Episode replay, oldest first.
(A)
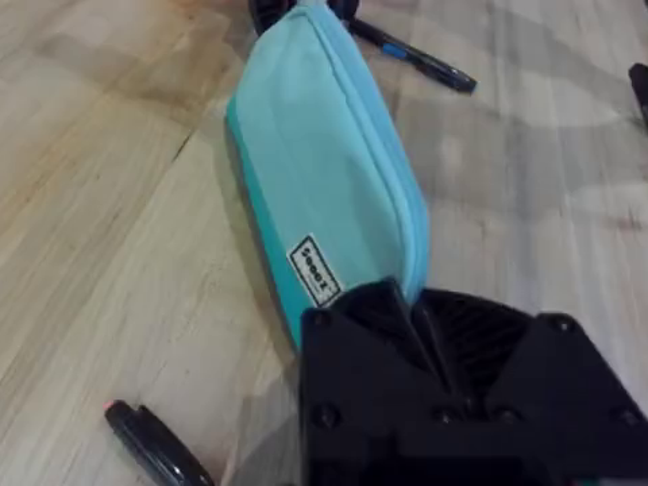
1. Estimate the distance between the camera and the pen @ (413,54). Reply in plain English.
The pen @ (413,54) has a depth from the camera of 0.450 m.
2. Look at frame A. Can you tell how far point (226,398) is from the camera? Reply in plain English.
The camera sees point (226,398) at a depth of 0.230 m.
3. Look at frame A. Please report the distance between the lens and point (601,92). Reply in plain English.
In camera coordinates, point (601,92) has a depth of 0.515 m.
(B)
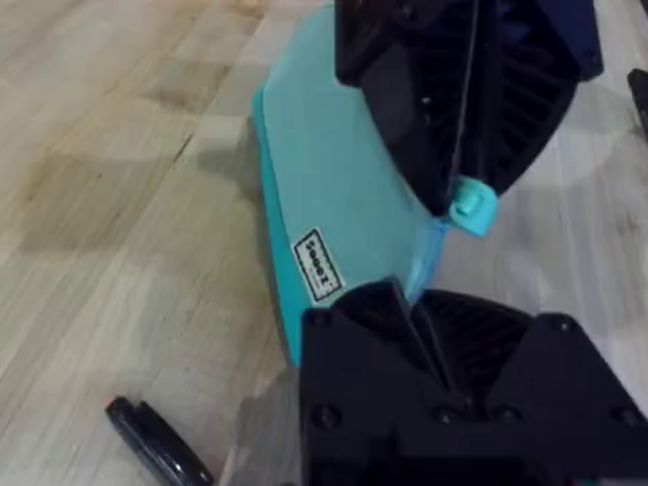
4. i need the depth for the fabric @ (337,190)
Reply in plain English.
Along the camera's viewing axis, the fabric @ (337,190) is 0.208 m out.
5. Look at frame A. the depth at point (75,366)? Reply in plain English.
The distance between the lens and point (75,366) is 0.220 m.
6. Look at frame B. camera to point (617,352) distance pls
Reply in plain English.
The z-distance from the camera to point (617,352) is 0.318 m.
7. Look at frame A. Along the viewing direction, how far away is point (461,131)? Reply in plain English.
The estimated depth of point (461,131) from the camera is 0.411 m.
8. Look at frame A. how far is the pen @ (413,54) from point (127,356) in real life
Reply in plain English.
The vector from point (127,356) to the pen @ (413,54) has a length of 0.359 m.
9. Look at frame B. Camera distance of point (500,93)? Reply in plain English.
The depth at point (500,93) is 0.172 m.
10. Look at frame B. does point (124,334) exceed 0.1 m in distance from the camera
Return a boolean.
True
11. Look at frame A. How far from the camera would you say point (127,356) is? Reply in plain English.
Point (127,356) lies at roughly 0.229 m from the camera.
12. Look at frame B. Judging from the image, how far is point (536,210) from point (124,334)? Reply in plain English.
Measured point to point, point (536,210) and point (124,334) are 0.304 m apart.
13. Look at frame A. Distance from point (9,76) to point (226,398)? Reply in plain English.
The Euclidean distance from point (226,398) to point (9,76) measures 0.260 m.
